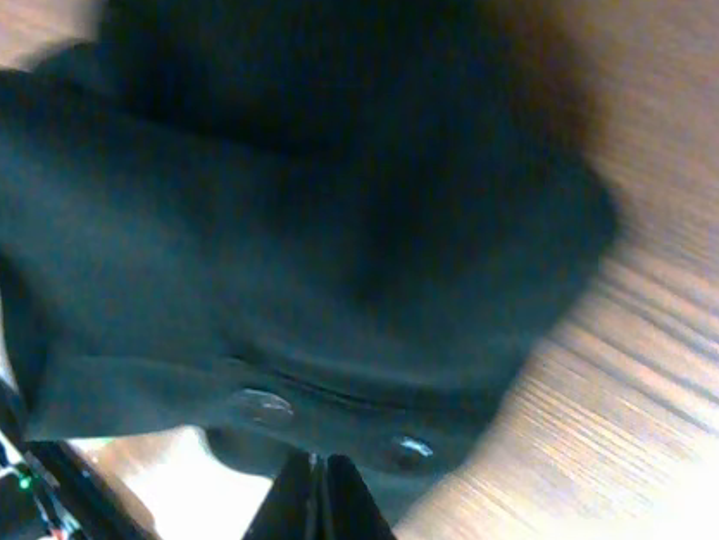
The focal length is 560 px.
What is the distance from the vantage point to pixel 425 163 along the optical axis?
13.4 centimetres

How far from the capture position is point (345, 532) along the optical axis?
0.065 metres

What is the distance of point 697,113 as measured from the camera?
133mm

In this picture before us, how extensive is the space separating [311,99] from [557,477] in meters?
0.141

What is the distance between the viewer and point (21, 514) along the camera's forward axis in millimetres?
419

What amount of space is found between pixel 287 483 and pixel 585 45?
0.125 meters

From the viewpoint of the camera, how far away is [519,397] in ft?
0.601

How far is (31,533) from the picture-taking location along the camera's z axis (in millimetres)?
427

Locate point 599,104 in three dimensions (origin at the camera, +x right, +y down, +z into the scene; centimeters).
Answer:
(5.9, -4.1, 14.4)

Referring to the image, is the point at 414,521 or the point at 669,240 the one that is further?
the point at 414,521

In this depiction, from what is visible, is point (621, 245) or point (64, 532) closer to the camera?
point (621, 245)

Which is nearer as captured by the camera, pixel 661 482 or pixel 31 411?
pixel 661 482

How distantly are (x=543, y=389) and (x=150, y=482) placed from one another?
30.0 cm

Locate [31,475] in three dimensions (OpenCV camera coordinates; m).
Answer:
(-0.270, 0.169, 0.437)

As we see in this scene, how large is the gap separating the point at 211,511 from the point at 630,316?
0.912 feet

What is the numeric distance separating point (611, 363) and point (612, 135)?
0.207 feet

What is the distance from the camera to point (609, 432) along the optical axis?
170 millimetres

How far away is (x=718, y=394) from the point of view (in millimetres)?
149

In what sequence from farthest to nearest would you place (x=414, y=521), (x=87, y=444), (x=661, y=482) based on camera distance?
1. (x=87, y=444)
2. (x=414, y=521)
3. (x=661, y=482)

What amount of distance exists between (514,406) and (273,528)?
135 mm

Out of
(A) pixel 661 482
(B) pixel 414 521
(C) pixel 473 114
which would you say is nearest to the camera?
(C) pixel 473 114

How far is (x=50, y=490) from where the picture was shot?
428 millimetres

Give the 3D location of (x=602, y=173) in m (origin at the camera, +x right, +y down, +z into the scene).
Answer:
(0.062, -0.025, 0.148)
